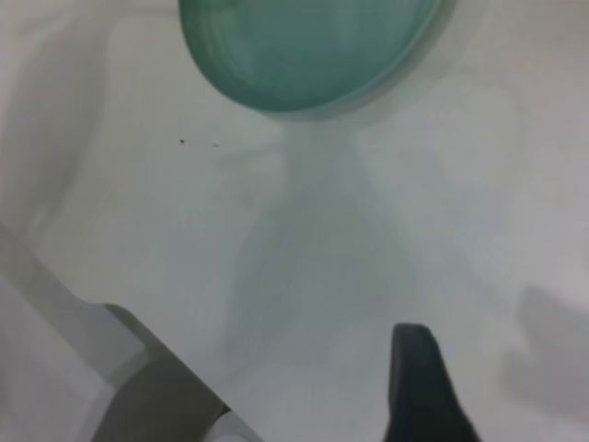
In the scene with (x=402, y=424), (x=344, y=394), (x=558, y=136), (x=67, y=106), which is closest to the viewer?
(x=402, y=424)

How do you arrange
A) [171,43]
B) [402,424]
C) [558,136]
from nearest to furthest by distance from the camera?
[402,424], [558,136], [171,43]

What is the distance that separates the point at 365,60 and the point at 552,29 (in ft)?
0.34

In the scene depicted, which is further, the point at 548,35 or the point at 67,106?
the point at 67,106

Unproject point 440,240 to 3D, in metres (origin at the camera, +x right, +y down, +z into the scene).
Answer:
(0.087, 0.009, 0.323)

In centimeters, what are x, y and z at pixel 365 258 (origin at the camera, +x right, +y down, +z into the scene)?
(4.7, 2.0, 34.4)

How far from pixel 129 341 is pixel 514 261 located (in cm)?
30.5

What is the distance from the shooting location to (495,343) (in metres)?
0.30

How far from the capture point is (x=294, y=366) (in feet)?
1.18

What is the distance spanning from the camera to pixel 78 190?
0.47 meters

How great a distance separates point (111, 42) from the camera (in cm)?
46.4

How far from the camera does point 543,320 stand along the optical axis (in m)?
0.29

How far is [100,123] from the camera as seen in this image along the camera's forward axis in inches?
18.22

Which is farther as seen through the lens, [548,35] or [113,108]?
[113,108]

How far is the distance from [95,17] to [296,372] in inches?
13.33

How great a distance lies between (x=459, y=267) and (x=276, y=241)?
120 mm

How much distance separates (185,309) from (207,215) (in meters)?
0.07

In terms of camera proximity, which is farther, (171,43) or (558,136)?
(171,43)

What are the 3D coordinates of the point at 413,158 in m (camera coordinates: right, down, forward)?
(0.074, -0.040, 0.334)

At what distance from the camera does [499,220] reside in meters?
0.31

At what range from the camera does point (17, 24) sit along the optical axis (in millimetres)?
526

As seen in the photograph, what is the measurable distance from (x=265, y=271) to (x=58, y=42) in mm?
292

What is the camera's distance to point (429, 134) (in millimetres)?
331
